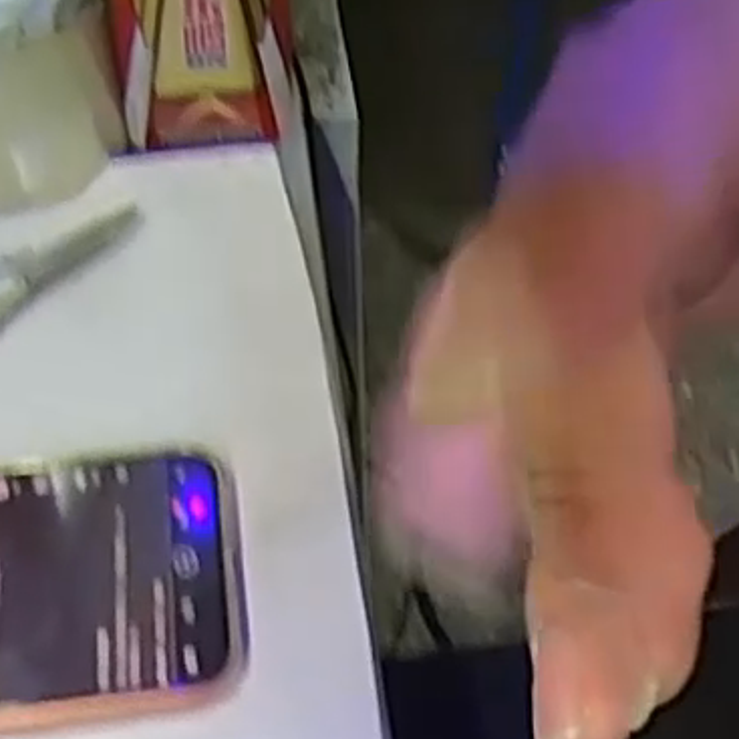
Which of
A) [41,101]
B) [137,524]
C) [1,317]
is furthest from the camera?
[41,101]

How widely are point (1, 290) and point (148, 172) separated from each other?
0.09m

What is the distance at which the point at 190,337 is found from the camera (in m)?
0.41

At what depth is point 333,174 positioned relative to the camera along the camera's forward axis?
0.56m

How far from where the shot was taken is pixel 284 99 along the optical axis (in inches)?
18.44

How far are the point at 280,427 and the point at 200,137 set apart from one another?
14.0cm

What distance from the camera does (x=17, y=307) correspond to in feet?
1.34

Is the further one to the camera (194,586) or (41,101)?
(41,101)

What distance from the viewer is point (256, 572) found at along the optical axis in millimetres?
351

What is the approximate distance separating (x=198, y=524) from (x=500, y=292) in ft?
0.84

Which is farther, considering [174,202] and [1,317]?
[174,202]

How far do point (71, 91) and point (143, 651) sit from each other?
0.22 metres

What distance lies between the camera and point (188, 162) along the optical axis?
1.536 feet

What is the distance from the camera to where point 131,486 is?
1.179ft

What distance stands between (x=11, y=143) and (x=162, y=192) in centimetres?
6.1

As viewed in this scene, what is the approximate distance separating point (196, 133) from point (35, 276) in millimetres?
92

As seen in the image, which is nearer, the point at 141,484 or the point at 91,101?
the point at 141,484

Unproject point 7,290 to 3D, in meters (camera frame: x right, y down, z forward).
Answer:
(-0.122, -0.026, 0.405)

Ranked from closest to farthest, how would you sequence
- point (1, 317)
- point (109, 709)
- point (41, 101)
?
point (109, 709)
point (1, 317)
point (41, 101)

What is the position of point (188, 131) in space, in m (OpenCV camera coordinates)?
(-0.071, -0.093, 0.469)

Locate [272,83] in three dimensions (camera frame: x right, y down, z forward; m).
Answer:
(-0.037, -0.110, 0.461)

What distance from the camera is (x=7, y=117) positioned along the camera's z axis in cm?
44.5

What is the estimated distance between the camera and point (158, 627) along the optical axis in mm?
333
